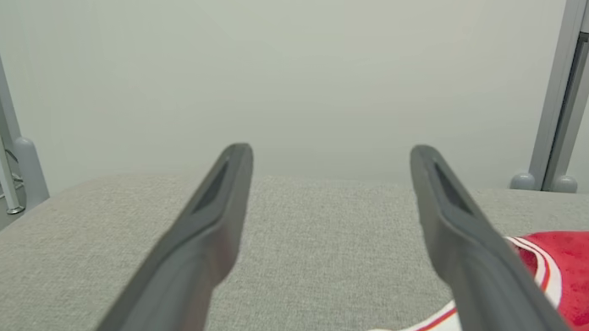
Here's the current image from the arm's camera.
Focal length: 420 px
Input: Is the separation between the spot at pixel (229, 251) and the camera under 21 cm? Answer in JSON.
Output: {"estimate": true}
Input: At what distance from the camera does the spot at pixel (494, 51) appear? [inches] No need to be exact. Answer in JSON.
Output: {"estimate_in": 24}
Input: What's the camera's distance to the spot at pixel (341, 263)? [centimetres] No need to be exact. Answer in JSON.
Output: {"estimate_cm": 32}
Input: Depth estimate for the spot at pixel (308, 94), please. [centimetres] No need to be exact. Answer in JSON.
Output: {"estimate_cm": 70}
